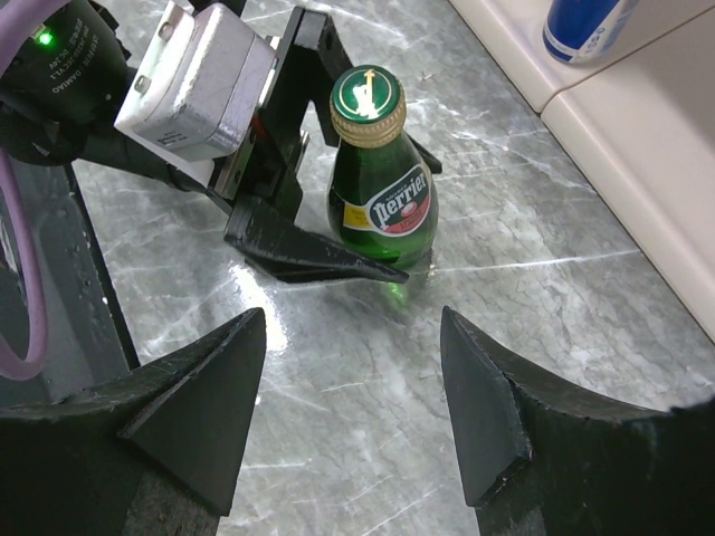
1. Need depth of the spot at (570, 232) from the camera. Answer in inches.
12.8 inches
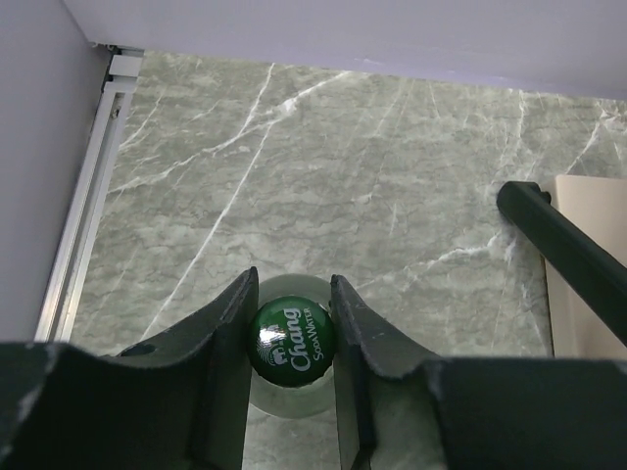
2. Need depth of the spot at (109, 309) from the camera. Answer in inches.
10.9 inches
